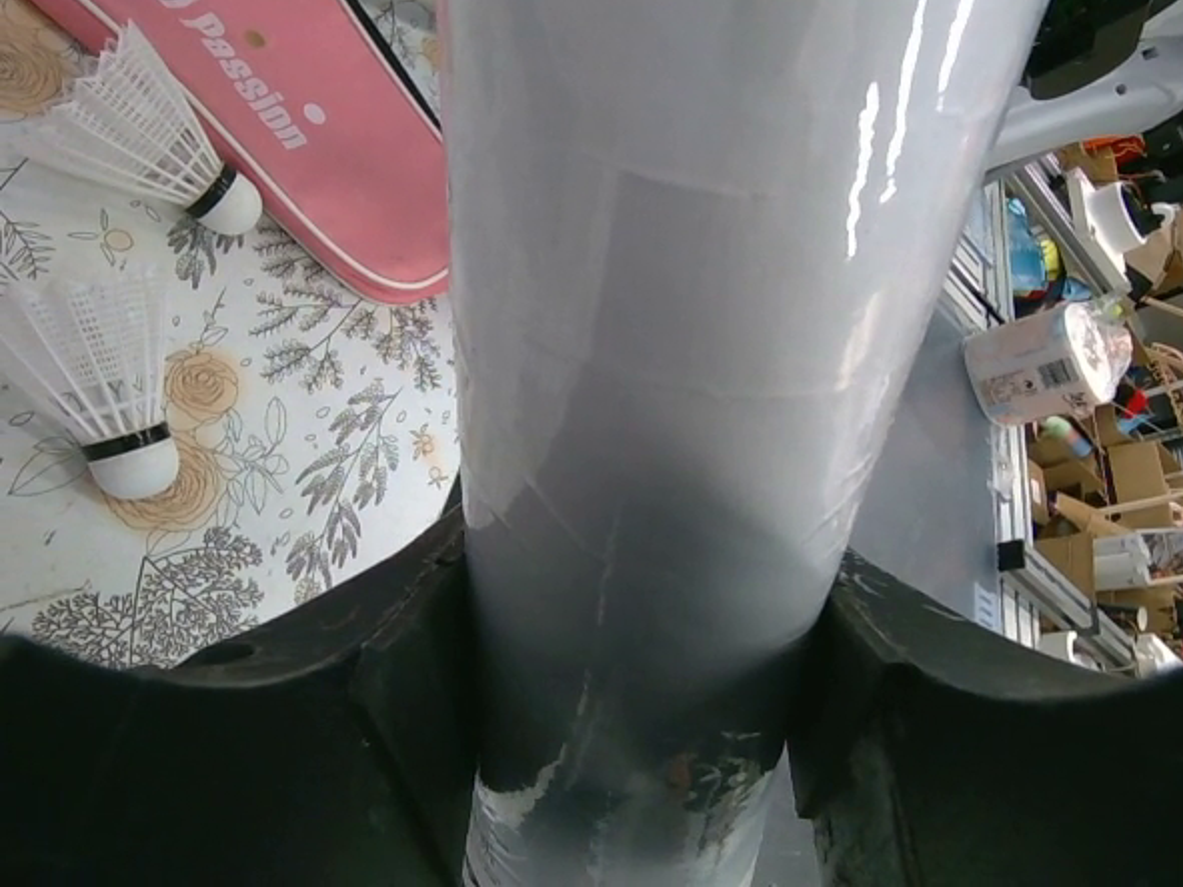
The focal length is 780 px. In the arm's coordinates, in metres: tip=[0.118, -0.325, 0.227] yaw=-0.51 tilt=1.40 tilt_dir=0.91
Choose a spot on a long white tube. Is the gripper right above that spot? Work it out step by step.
Long white tube: pixel (717, 135)
Where the gripper would land: (264, 657)
Error right in the picture ≈ -0.059 m (as if seen from straight overhead; perspective puts the point's pixel right of the landing spot)
Error up in the picture ≈ -0.005 m (as if seen from straight overhead; perspective puts the point's pixel above the landing spot)
Picture right, in the arm's axes = (cos(yaw), sin(yaw)) = (cos(-0.51), sin(-0.51)) = (0.873, -0.488)
Picture up, in the arm's axes = (-sin(yaw), cos(yaw)) = (0.488, 0.873)
Move = error right × picture right + error up × picture up = -0.059 × (0.873, -0.488) + (-0.005) × (0.488, 0.873) = (-0.054, 0.024) m
Goal = tip + move = (0.118, -0.325) + (-0.054, 0.024) = (0.064, -0.301) m
Length of the move = √((-0.054)² + 0.024²) = 0.059 m
Lined up (within 0.02 m)? 0.059 ≥ 0.02, so no
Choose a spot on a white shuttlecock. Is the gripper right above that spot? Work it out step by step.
White shuttlecock: pixel (83, 345)
Where the gripper would land: (264, 657)
Error right in the picture ≈ -0.089 m
Error up in the picture ≈ 0.097 m
Picture right, in the arm's axes = (cos(yaw), sin(yaw)) = (cos(-0.51), sin(-0.51)) = (0.873, -0.488)
Picture up, in the arm's axes = (-sin(yaw), cos(yaw)) = (0.488, 0.873)
Move = error right × picture right + error up × picture up = -0.089 × (0.873, -0.488) + 0.097 × (0.488, 0.873) = (-0.030, 0.128) m
Goal = tip + move = (0.118, -0.325) + (-0.030, 0.128) = (0.088, -0.197) m
Length of the move = √((-0.030)² + 0.128²) = 0.131 m
Lined up (within 0.02 m)? 0.131 ≥ 0.02, so no
